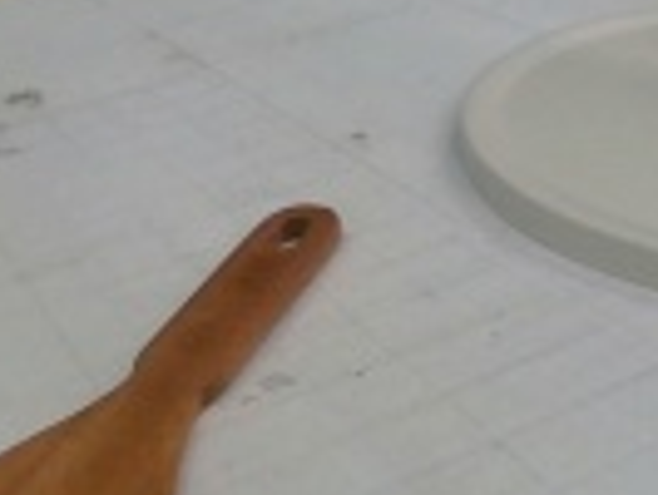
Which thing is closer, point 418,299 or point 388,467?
point 388,467

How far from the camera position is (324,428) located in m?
0.260

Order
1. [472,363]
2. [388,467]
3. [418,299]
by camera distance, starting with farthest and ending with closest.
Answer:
1. [418,299]
2. [472,363]
3. [388,467]

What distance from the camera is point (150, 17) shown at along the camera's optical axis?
545mm

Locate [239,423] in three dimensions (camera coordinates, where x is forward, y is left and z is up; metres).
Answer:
(0.264, 0.022, -0.043)

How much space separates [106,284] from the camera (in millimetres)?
322

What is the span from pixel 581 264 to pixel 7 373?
0.162m

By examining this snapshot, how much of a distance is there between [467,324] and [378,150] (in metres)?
0.111

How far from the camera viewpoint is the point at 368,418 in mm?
263

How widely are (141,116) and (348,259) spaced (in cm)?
14.6

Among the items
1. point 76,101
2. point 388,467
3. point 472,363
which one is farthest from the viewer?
point 76,101

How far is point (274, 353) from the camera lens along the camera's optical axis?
0.943 feet

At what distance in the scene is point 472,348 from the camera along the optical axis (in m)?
0.285

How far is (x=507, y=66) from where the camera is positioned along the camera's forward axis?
0.417 metres

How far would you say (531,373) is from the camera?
276 mm

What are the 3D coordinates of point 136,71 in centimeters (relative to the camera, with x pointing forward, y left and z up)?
(48.0, 8.8, 8.0)

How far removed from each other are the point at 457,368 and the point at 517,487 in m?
0.043

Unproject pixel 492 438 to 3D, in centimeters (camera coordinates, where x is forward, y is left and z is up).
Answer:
(25.5, -3.5, -4.3)

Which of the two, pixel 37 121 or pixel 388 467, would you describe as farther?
pixel 37 121

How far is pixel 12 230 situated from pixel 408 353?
150 millimetres

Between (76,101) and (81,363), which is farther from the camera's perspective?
(76,101)

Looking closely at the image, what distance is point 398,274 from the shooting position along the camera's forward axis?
318mm

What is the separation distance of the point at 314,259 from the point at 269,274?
0.057 ft
